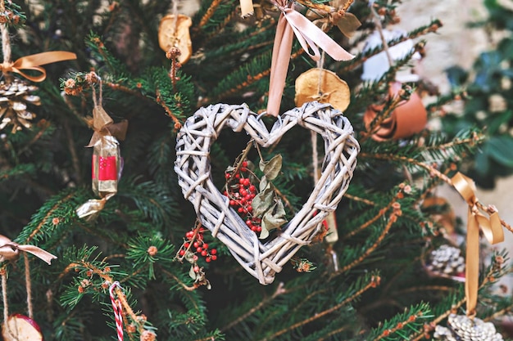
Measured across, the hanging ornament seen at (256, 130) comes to 0.173 m.
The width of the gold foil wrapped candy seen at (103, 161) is 0.032 m.
